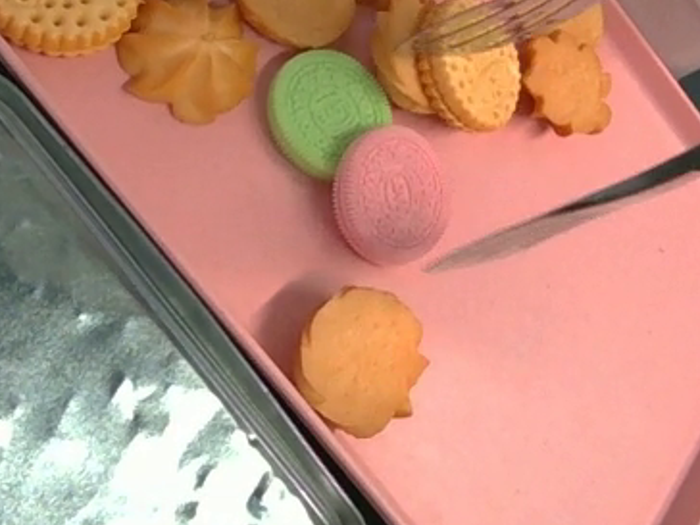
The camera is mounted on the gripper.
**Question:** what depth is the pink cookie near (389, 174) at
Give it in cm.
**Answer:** Roughly 26 cm from the viewpoint.

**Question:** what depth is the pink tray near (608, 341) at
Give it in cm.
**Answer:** Roughly 30 cm from the viewpoint.

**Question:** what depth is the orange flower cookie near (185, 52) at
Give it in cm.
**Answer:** Roughly 24 cm from the viewpoint.

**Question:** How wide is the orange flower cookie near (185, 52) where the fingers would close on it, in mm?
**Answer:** Something like 38 mm.

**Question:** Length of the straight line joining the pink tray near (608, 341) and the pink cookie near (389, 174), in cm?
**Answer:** My estimate is 11 cm.

